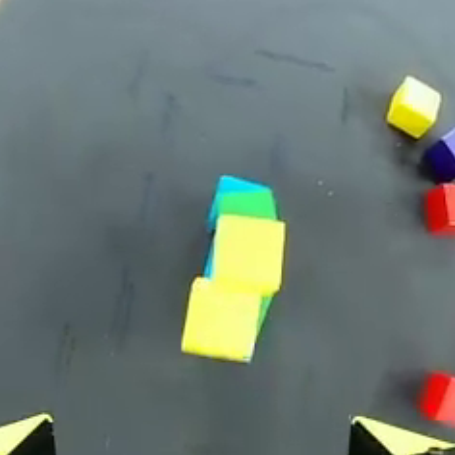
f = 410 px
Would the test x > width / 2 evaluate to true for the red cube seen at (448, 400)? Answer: yes
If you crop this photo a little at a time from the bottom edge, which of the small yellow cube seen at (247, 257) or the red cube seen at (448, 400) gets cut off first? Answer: the red cube
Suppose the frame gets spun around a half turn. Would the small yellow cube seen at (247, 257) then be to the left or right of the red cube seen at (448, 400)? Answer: right
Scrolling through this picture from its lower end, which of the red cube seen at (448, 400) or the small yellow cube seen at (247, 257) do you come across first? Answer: the red cube
